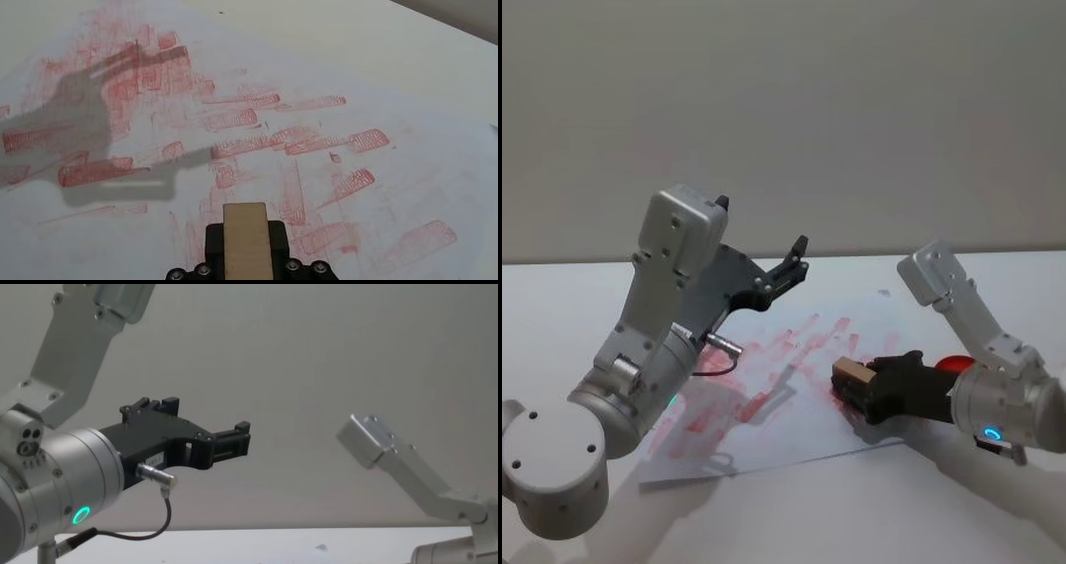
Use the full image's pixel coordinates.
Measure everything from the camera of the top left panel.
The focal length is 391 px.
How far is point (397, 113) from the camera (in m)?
0.22
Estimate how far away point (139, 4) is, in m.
0.30
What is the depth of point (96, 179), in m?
0.21
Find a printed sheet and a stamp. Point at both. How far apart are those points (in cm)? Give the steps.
Printed sheet: at (266, 116), depth ≈ 23.0 cm
Stamp: at (246, 266), depth ≈ 14.1 cm
Difference across the image ≈ 6.0 cm
Depth difference = 23.0 − 14.1 = 8.9 cm
Straight-line distance = √(difference across the image² + depth difference²) = √(6.0² + 8.9²) = 10.7 cm
